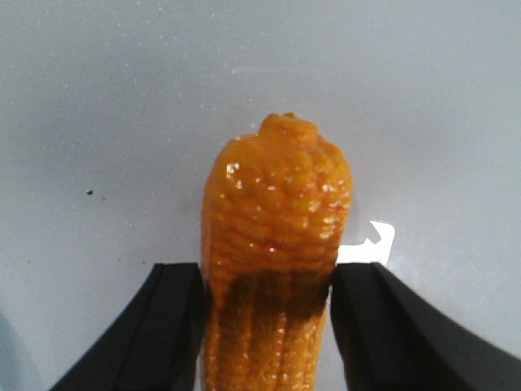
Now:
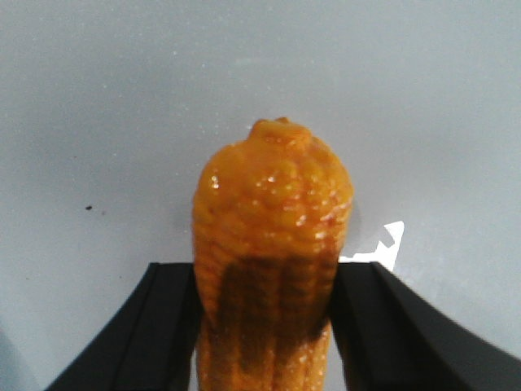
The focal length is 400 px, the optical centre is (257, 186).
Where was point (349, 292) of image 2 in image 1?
on the gripper
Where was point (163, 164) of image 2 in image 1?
[164, 157]
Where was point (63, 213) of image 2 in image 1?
[65, 200]
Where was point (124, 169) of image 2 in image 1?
[127, 160]
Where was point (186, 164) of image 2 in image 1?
[187, 157]
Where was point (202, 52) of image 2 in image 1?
[206, 52]
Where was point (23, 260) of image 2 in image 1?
[24, 244]
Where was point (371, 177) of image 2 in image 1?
[360, 175]
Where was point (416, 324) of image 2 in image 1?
on the gripper
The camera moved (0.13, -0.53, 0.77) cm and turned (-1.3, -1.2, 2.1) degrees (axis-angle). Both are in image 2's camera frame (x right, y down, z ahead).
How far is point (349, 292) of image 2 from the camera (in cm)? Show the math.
In image 1: it moves with the camera, so can't triangulate
Estimated depth ≈ 9.8 cm
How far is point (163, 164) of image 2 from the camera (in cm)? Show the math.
In image 1: (164, 157)
Lens distortion: small
Without the rotation = (164, 157) rotated by (1.3, 1.2, -2.1) degrees = (171, 151)
Parallax in y = 151 - 164 = -13 px
Pixels from centre = 151 - 186 = -35 px
Depth = (focal length × move down - pixels from centre × move ahead) / parallax = (400 × (-0.53) - (-35) × 0.77) / (-13) = (-212 - (-26.95)) / (-13) = -185.05 / (-13) = 14.2 cm
